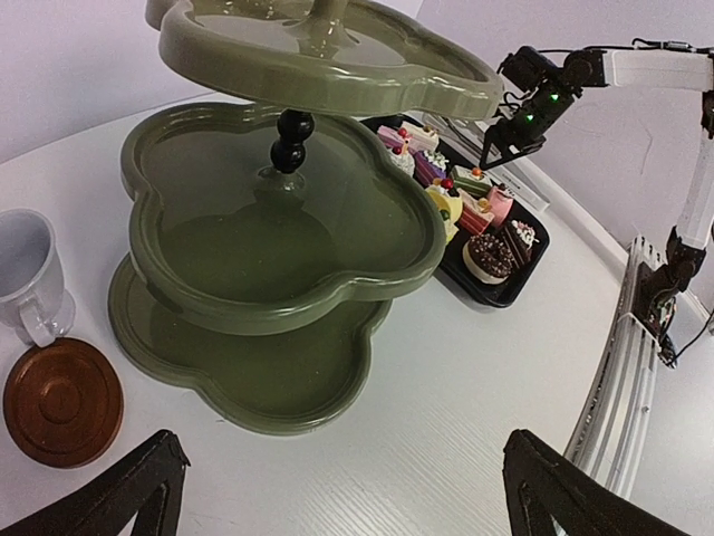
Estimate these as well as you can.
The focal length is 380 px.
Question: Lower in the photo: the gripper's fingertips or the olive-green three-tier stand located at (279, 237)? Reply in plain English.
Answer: The gripper's fingertips are lower in the photo.

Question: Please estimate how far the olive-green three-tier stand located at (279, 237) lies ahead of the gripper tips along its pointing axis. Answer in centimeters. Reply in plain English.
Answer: The approach depth from the fingertips to the olive-green three-tier stand located at (279, 237) is about 15.5 centimeters.

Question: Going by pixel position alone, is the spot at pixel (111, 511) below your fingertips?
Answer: Yes.

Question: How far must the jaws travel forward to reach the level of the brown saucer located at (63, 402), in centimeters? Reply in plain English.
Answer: The forward distance from the fingertips along the gripper's pointing direction to the brown saucer located at (63, 402) is 9.7 centimeters.

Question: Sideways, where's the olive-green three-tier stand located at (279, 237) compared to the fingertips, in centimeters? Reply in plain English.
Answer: In the left-right direction, the olive-green three-tier stand located at (279, 237) is displaced from the claw by 4.2 centimeters left.

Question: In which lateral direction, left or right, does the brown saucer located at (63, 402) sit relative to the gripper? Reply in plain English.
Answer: In this image, the brown saucer located at (63, 402) sits on the gripper's left.

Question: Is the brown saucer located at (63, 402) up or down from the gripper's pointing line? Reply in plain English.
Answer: In the end effector's frame, the vertical direction toward the brown saucer located at (63, 402) is down.

